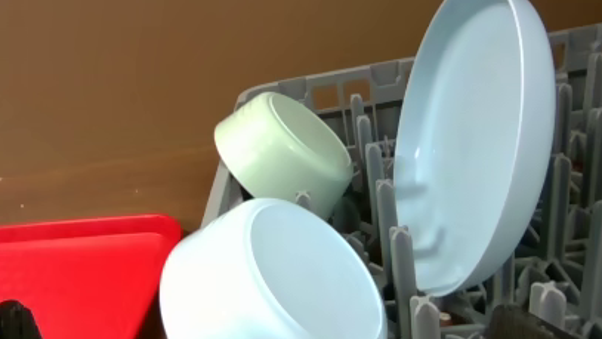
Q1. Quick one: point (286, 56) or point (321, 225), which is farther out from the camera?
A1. point (286, 56)

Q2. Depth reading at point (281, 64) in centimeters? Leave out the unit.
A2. 58.7

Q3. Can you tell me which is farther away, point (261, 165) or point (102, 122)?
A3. point (102, 122)

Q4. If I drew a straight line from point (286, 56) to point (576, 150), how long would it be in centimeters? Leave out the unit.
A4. 31.9

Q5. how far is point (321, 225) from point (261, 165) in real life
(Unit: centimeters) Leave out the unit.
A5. 8.7

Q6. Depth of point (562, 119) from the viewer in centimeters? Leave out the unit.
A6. 44.8

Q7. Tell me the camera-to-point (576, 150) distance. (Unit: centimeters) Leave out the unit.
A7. 43.1

